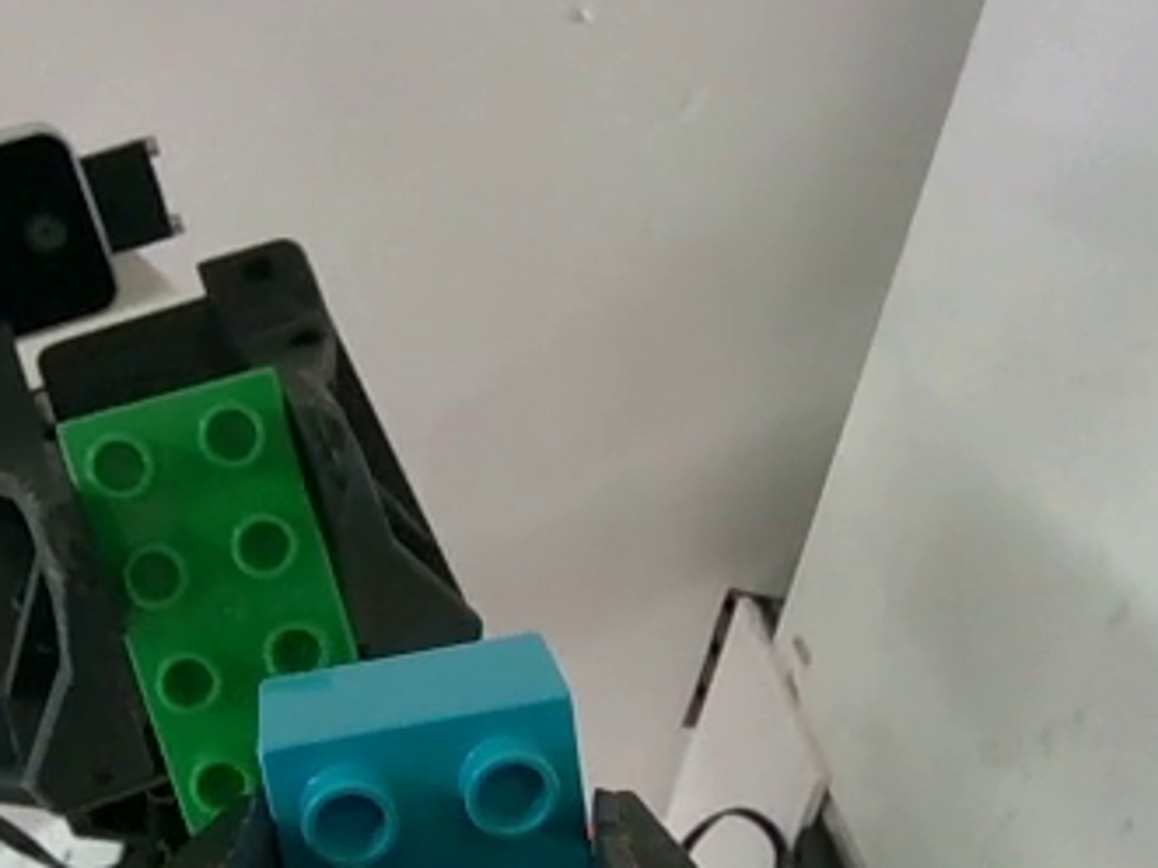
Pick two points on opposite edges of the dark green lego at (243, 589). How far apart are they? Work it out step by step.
True size ~ 3.1 cm
Endpoints: (131, 626), (331, 561)
Apparent size = sqrt((331 - 131)**2 + (626 - 561)**2) = 210 px
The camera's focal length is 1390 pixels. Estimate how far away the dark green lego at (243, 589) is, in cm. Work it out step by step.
Distance from the camera = focal length * true size / apparent size = 1390 * 3.1 / 210 = 20.5 cm
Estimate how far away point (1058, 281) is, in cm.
48.3
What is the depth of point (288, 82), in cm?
65.9
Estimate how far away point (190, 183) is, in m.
0.677
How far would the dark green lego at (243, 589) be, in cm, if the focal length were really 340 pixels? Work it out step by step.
Distance from the camera = focal length * true size / apparent size = 340 * 3.1 / 210 = 5.0 cm
